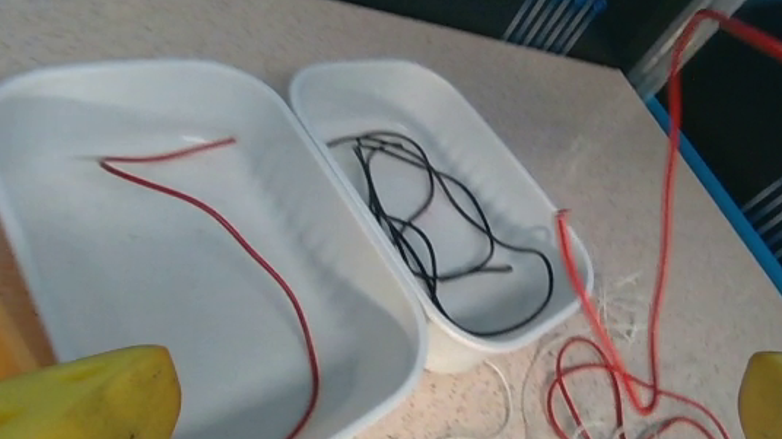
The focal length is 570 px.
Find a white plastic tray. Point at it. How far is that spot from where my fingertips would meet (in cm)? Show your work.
Where the fingertips would meet: at (456, 381), depth: about 9.3 cm
White plastic tray: at (126, 267), depth: about 31.4 cm
Ahead = object depth - fingertip depth = 31.4 - 9.3 = 22.1 cm
Right of the fingertips: about -18.1 cm
Down from the fingertips: about 1.9 cm
Straight-line distance = sqrt(ahead^2 + right^2 + down^2) = sqrt(22.1^2 + (-18.1)^2 + 1.9^2) = 28.6 cm
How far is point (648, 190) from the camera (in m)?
0.670
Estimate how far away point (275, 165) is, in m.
0.377
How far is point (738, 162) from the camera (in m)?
0.786
